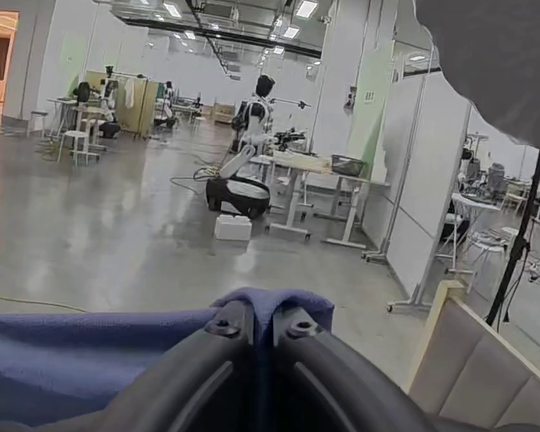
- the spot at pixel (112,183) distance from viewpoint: 4.28 meters
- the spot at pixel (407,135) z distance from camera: 3.23 meters
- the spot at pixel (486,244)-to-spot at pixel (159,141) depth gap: 3.62 meters
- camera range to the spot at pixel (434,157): 2.60 meters
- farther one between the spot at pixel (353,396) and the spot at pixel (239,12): the spot at pixel (239,12)
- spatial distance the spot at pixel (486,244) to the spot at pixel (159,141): 5.66 meters
